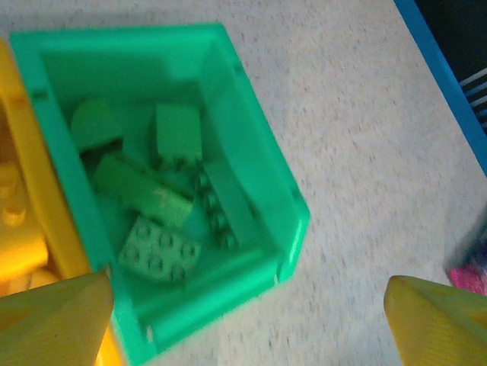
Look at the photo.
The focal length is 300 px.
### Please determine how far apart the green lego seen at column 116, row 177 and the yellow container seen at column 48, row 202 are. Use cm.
The distance is about 5.6 cm.

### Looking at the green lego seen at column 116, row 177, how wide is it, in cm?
Around 2.3 cm, I'd say.

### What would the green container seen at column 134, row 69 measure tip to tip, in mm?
I make the green container seen at column 134, row 69 about 180 mm.

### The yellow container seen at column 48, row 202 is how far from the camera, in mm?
The depth is 129 mm.

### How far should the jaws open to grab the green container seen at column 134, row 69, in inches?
About 4.7 in across.

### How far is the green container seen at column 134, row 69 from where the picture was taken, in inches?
It's roughly 7.4 in from the lens.

